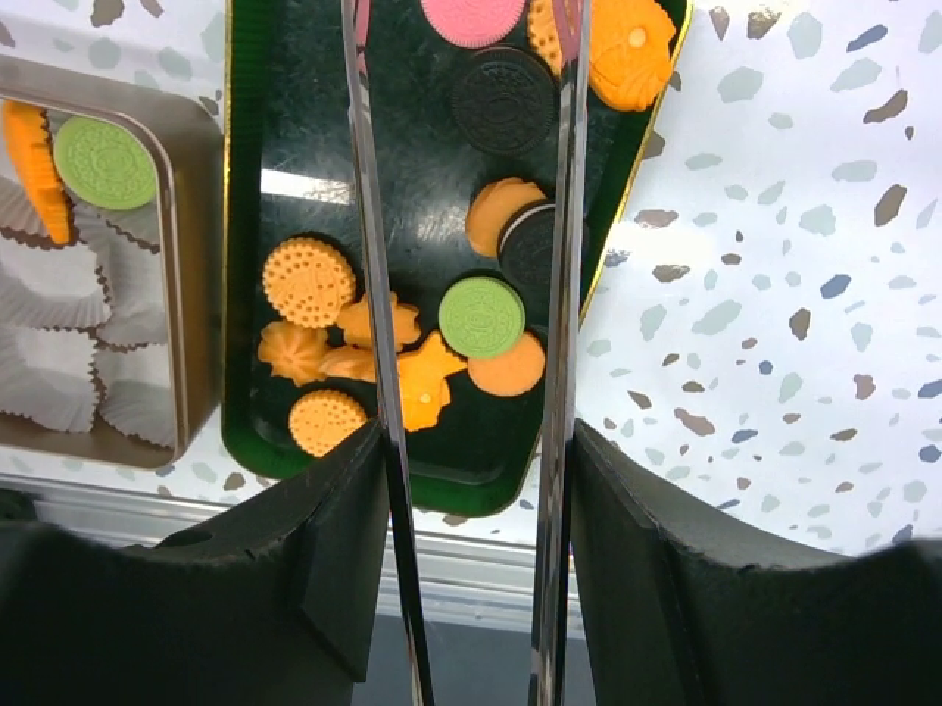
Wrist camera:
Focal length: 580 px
the green round at pixel (x=482, y=316) distance (gripper tips) - 15.9 cm
fingertip plane to the green tray at pixel (x=286, y=125) - 17.6 cm
the green tray at pixel (x=286, y=125) left/right of gripper - Left
